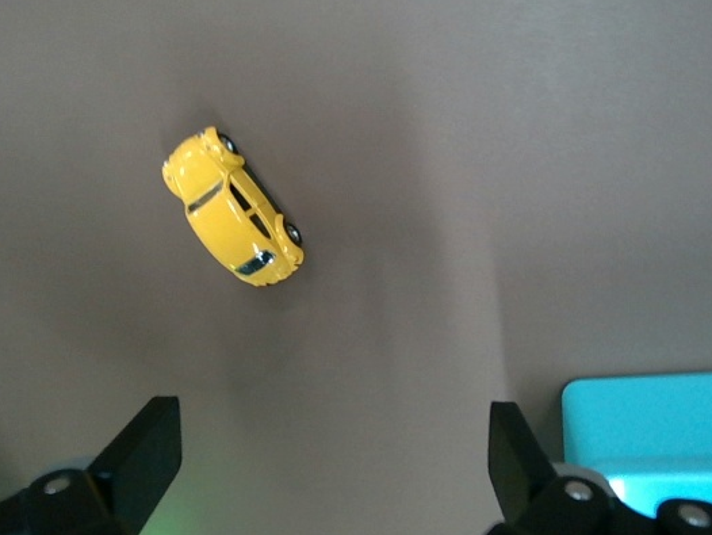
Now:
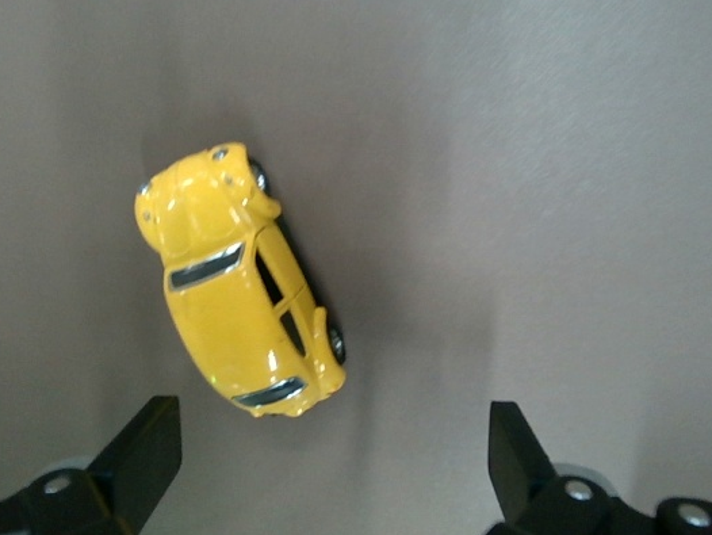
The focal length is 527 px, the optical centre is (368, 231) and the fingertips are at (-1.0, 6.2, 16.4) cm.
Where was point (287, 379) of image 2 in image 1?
[261, 252]
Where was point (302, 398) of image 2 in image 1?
[276, 266]
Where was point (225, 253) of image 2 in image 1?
[213, 188]
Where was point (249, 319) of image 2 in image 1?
[231, 220]
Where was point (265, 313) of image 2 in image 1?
[240, 215]
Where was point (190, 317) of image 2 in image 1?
[201, 227]
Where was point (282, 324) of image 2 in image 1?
[251, 220]
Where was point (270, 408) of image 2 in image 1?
[257, 276]
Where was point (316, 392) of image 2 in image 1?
[284, 262]
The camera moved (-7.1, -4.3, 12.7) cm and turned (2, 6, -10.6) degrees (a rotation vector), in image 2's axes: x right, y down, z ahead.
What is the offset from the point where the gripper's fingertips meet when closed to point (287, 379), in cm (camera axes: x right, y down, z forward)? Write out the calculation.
Match in image 1: (261, 252)
Lens distortion: small
Corrected for the turn = (261, 252) rotated by (-2, -6, 10.6) degrees = (198, 245)
Shift in y = 245 - 379 = -134 px
Pixels from centre = 245 - 231 = 14 px
Depth = (focal length * move down - pixels from centre * move ahead) / shift = (527 * (-4.3) - 14 * 12.7) / (-134) = (-2266.1 - 177.8) / (-134) = -2443.9 / (-134) = 18.2 cm
Right of the camera = (x - centre x) * depth / focal length = (287 - 368) * 18.2 / 527 = -2.8 cm
Down from the camera = (y - centre y) * depth / focal length = (379 - 231) * 18.2 / 527 = 5.1 cm
Offset = (right, down, depth) - fingertips = (-2.8, 5.1, 18.2) - (-1.0, 6.2, 16.4) = (-1.8, -1.1, 1.8) cm
Between the fingers? no
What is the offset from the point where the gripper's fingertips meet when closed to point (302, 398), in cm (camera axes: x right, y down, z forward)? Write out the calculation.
Match in image 1: (276, 266)
Lens distortion: small
Corrected for the turn = (276, 266) rotated by (-2, -6, 10.6) degrees = (211, 262)
Shift in y = 262 - 398 = -136 px
Pixels from centre = 262 - 231 = 31 px
Depth = (focal length * move down - pixels from centre * move ahead) / shift = (527 * (-4.3) - 31 * 12.7) / (-136) = (-2266.1 - 393.7) / (-136) = -2659.8 / (-136) = 19.6 cm
Right of the camera = (x - centre x) * depth / focal length = (302 - 368) * 19.6 / 527 = -2.5 cm
Down from the camera = (y - centre y) * depth / focal length = (398 - 231) * 19.6 / 527 = 6.2 cm
Offset = (right, down, depth) - fingertips = (-2.5, 6.2, 19.6) - (-1.0, 6.2, 16.4) = (-1.5, 0.0, 3.2) cm
Between the fingers? no
